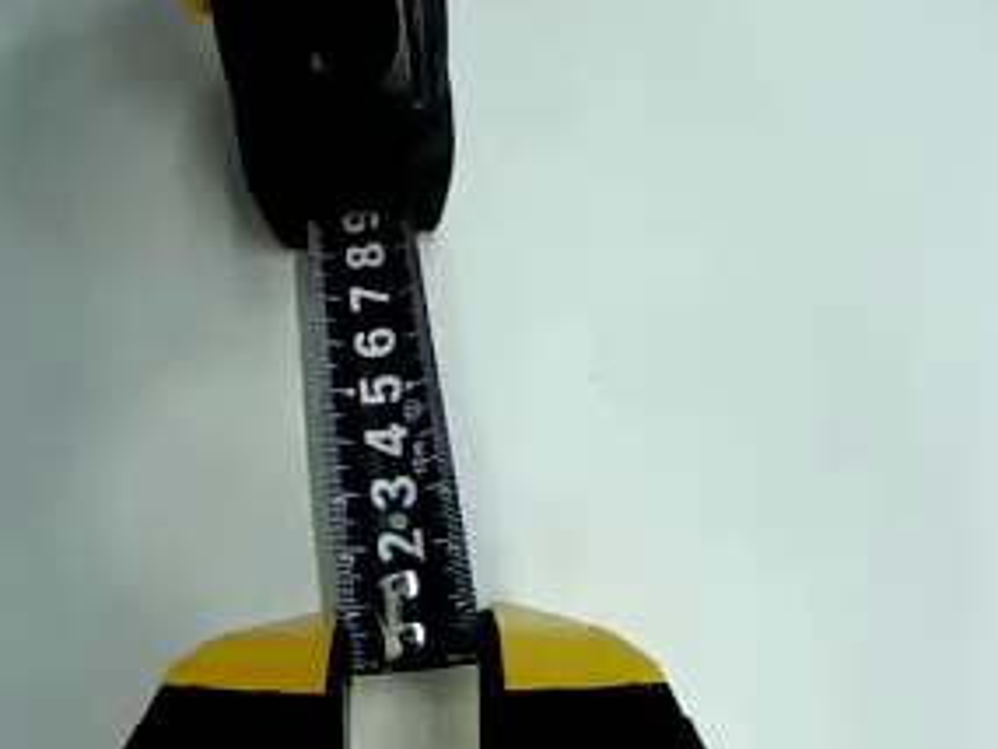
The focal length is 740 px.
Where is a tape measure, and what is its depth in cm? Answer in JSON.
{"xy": [407, 607], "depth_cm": 11.7}
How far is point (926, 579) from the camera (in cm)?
11.7
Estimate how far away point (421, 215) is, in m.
0.158
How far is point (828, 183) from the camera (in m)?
0.169
